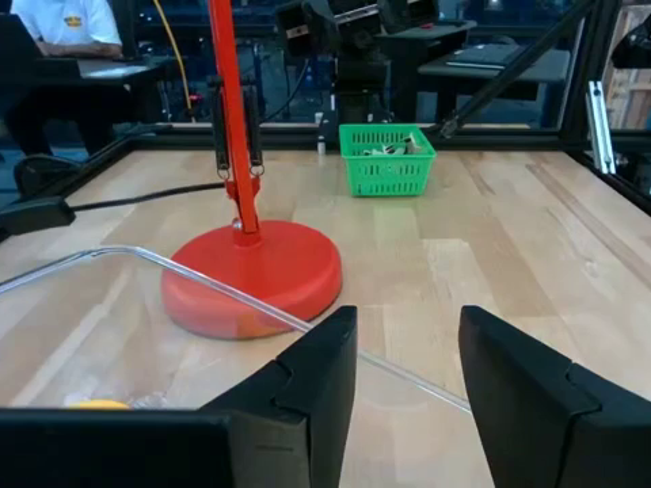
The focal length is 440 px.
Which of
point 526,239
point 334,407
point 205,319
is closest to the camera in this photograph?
point 334,407

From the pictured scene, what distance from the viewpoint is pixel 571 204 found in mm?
533

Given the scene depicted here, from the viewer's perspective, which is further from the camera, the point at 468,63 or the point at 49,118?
the point at 49,118

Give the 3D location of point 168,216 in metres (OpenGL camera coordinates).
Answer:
(-0.181, 0.032, -0.532)

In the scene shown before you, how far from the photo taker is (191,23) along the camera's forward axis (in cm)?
289.3

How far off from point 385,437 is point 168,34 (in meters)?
2.982

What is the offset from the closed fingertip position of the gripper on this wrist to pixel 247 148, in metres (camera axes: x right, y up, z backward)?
(-0.076, 0.090, -0.220)

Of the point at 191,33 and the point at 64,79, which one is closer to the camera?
the point at 64,79

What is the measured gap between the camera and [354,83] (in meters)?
0.668

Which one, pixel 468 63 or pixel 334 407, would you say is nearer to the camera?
pixel 334 407

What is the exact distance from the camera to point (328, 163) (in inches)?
27.01

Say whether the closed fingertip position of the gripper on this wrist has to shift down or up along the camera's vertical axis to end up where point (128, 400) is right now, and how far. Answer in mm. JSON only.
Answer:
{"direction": "down", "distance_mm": 80}

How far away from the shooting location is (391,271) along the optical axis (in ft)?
1.348

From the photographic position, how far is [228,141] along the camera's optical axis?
32.5 centimetres

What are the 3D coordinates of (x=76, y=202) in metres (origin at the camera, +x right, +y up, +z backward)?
(-0.308, 0.051, -0.574)

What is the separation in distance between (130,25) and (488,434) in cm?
302.7

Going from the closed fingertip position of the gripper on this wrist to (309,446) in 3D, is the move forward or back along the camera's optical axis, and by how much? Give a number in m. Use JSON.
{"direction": "back", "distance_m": 0.049}

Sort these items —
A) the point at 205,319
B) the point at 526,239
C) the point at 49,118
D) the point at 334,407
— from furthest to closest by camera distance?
the point at 49,118 > the point at 526,239 > the point at 205,319 > the point at 334,407

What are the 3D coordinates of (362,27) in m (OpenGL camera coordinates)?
(0.045, 0.259, -0.525)

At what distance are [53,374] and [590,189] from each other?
629mm

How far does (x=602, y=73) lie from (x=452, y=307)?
0.541 m

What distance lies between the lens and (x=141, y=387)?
0.980 ft

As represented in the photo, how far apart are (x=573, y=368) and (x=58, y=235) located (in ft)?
1.761

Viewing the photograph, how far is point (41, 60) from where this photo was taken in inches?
77.63

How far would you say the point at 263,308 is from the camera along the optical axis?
1.082 feet

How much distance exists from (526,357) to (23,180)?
0.698 metres

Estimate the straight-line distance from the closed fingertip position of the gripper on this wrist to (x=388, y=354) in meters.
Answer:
0.216
